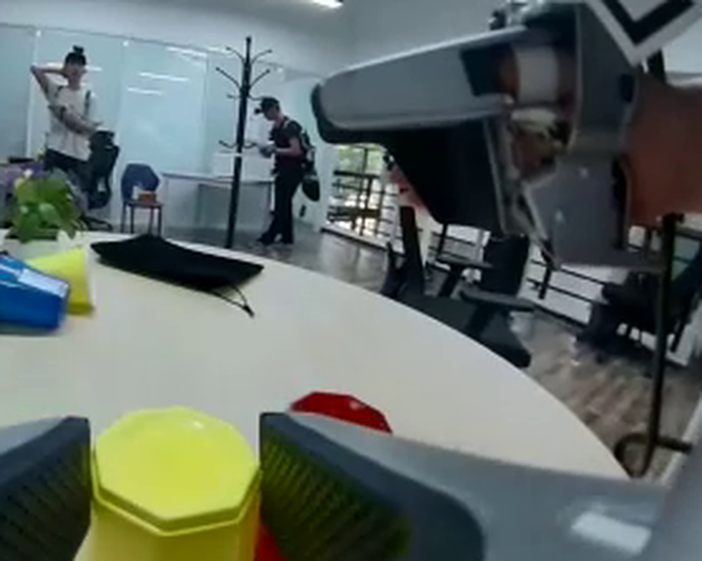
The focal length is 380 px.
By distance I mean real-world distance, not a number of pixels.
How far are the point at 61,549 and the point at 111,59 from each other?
15.906 feet

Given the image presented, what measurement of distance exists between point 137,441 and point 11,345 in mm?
267

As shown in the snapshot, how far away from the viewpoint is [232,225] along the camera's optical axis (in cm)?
244.4

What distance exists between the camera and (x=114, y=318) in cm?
34.5

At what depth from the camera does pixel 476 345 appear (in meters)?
0.52

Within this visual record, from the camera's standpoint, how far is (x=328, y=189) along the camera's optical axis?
5.38m

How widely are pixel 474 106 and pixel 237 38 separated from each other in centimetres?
514.6

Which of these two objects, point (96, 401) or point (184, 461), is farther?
point (96, 401)

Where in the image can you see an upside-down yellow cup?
(169, 479)

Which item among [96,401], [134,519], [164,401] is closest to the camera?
[134,519]

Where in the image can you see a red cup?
(345,413)

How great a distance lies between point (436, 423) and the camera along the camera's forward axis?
33.0 cm

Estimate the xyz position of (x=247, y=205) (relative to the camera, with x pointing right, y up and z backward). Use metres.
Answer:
(-1.220, 0.929, -4.523)

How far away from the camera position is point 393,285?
1546mm

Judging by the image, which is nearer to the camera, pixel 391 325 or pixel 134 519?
pixel 134 519

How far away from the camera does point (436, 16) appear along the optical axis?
161.15 inches

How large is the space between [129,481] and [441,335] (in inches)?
19.09

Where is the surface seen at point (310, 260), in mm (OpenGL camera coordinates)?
(-418, 213, -4161)

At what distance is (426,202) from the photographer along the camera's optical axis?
239 millimetres
